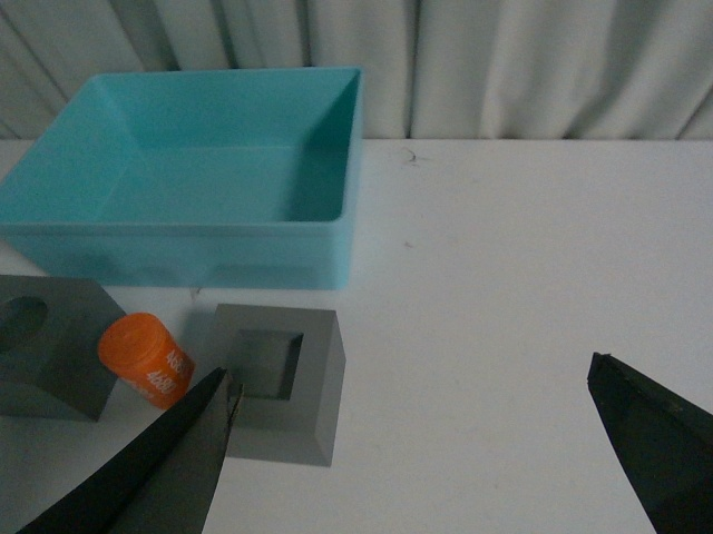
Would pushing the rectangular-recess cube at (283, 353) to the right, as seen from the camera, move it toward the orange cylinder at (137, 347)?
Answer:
no
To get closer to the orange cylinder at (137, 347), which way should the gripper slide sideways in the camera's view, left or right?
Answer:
left
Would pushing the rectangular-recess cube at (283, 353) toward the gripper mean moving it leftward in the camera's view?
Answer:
no
